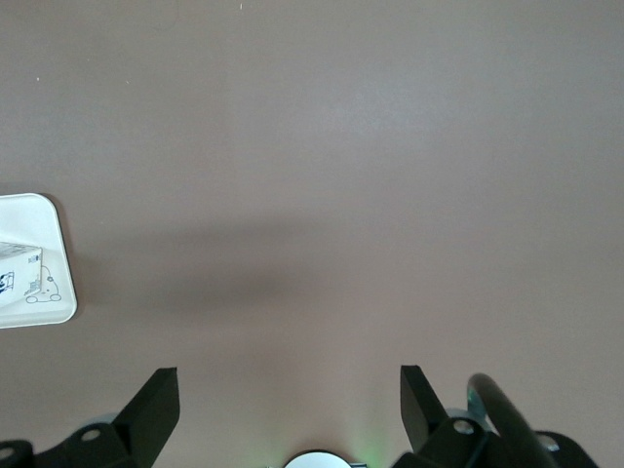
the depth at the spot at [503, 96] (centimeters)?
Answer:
About 57.0 cm.
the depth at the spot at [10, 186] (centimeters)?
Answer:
About 60.1 cm.
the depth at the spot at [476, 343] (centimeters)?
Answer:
About 64.9 cm.
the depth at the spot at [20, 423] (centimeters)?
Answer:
About 68.5 cm.
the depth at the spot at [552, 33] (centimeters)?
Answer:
About 55.2 cm.
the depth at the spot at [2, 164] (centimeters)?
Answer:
About 59.4 cm.
